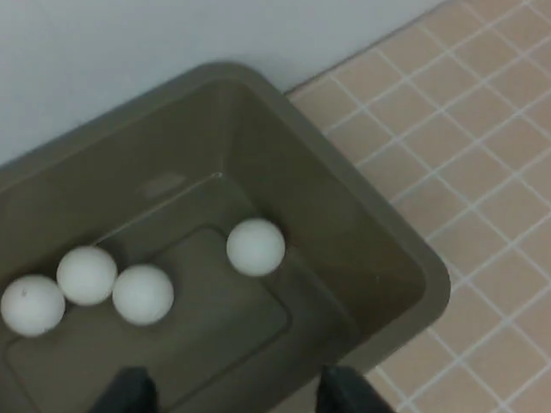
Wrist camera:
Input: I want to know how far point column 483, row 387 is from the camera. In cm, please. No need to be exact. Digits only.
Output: 52
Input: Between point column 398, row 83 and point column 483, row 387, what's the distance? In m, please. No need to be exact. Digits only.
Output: 0.26
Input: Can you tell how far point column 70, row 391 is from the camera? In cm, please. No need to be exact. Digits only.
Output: 49
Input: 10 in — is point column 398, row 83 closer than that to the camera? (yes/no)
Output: no
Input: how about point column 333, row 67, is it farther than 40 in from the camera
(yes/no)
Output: no
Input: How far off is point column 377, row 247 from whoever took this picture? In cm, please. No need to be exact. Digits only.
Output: 49
